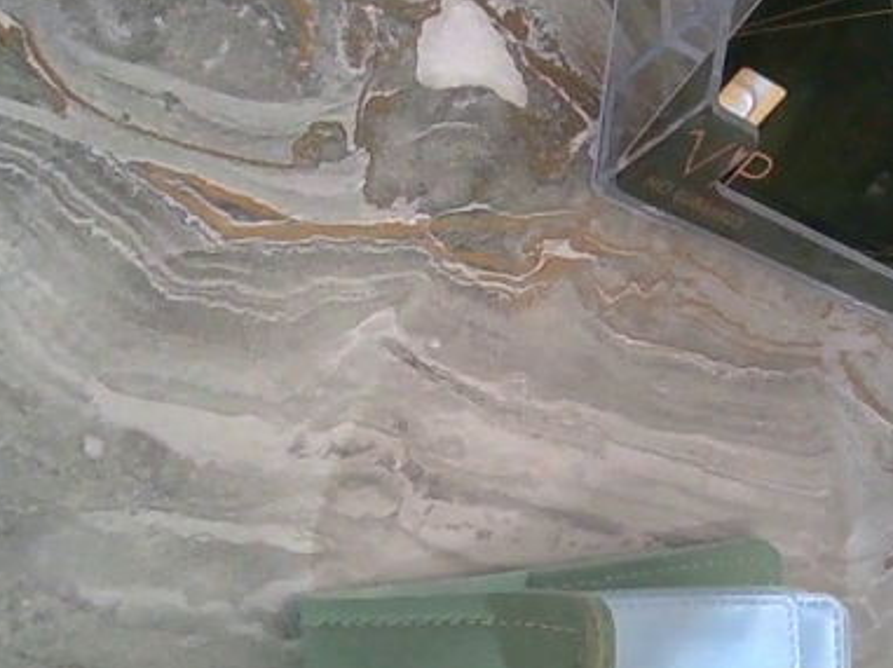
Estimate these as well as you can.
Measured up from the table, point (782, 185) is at 2.0 cm.
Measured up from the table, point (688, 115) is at 2.5 cm.
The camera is 13.6 cm above the table.
